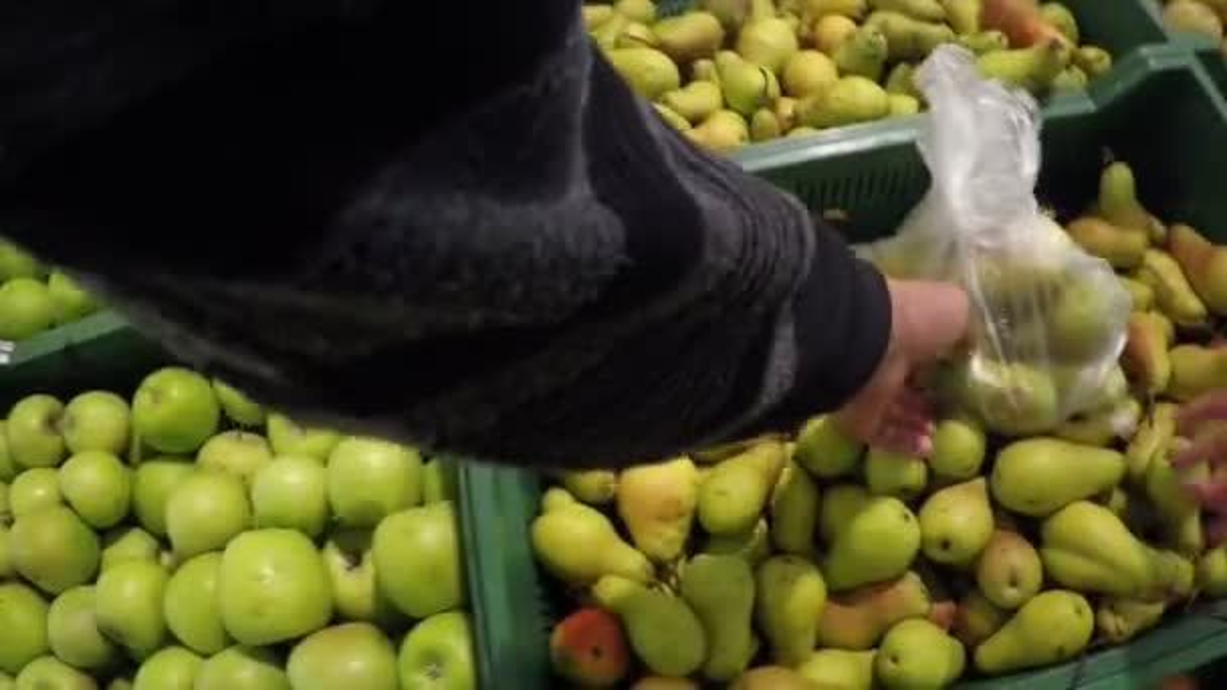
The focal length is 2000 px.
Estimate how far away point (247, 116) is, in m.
0.78
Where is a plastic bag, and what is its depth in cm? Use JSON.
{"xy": [1008, 263], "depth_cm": 136.6}
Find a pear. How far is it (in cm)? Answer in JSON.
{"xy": [1052, 475], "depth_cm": 136.2}
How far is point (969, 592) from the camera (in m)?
1.39
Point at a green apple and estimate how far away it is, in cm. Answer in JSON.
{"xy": [420, 559], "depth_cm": 137.7}
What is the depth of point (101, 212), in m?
0.79
